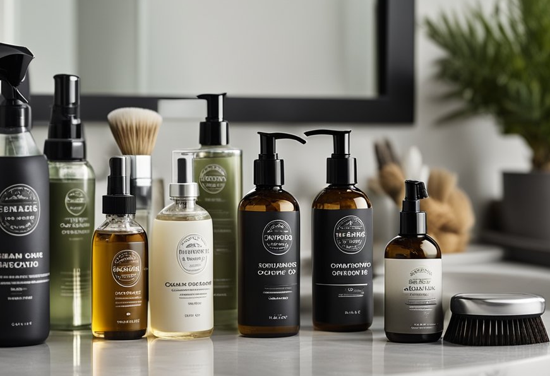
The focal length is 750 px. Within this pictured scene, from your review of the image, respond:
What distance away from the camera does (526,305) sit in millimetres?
617

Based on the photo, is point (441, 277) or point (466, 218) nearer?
point (441, 277)

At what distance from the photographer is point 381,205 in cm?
109

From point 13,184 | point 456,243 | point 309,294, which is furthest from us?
point 456,243

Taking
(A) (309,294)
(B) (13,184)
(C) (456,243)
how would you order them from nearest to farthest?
(B) (13,184), (A) (309,294), (C) (456,243)

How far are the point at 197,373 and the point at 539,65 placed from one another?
84cm

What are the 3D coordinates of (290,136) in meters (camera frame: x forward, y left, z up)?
(0.68, -0.01, 0.05)

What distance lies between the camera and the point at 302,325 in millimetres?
745

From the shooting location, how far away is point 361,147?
1158 mm

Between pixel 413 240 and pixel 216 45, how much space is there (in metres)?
0.51

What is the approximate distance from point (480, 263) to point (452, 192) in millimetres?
117

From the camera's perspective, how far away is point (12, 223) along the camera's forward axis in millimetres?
611

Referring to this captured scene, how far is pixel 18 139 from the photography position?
24.8 inches

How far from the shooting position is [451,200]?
1078mm

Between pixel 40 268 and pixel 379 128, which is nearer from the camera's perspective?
pixel 40 268

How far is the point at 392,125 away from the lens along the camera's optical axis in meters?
1.19

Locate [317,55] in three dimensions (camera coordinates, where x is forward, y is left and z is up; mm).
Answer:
(1126, -64, 199)

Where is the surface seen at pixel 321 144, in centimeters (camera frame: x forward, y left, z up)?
(112, -7, 7)

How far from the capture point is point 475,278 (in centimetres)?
97

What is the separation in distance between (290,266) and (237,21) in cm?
50

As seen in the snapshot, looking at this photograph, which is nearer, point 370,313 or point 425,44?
point 370,313

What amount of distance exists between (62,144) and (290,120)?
0.46 metres

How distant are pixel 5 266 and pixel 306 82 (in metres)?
0.61
